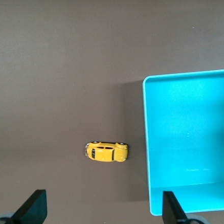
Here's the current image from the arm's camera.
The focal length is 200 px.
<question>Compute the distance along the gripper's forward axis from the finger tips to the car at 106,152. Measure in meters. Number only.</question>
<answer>0.327</answer>
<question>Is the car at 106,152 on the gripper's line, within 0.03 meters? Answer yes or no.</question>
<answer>No</answer>
